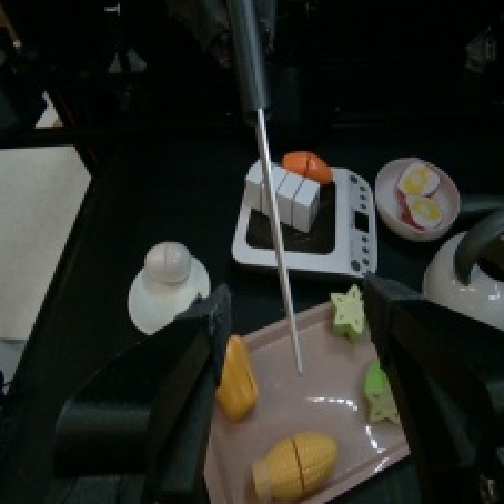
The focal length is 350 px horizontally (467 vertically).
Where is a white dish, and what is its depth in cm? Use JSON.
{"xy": [152, 305], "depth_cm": 44.1}
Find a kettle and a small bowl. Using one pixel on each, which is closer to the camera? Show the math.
Kettle: pixel (480, 274), depth ≈ 40.9 cm
Small bowl: pixel (449, 198), depth ≈ 54.7 cm
Compare the depths: 40.9 < 54.7
Closer to the camera: kettle
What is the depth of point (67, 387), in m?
0.40
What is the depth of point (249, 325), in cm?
44.1
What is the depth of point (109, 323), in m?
0.44
